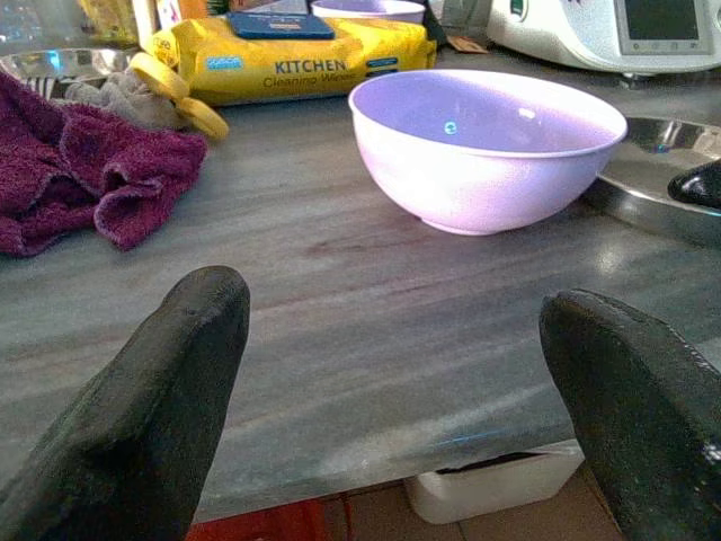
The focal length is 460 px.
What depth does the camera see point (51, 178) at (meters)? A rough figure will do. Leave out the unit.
0.24
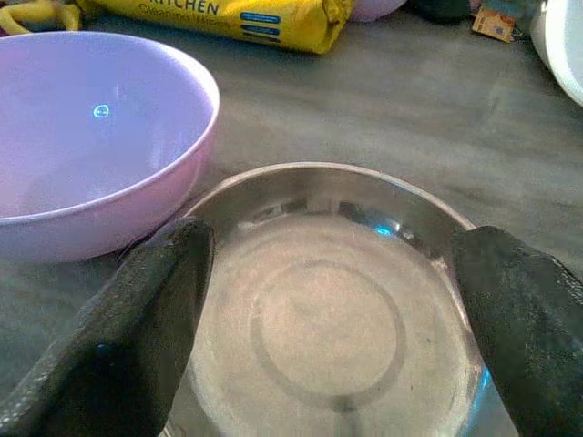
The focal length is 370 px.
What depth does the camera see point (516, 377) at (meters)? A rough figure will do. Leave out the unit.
0.07
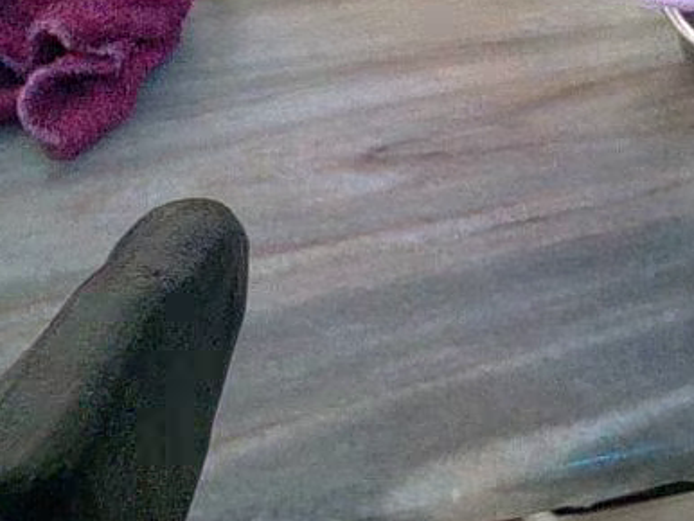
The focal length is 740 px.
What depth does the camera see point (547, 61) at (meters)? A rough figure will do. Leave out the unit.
0.29
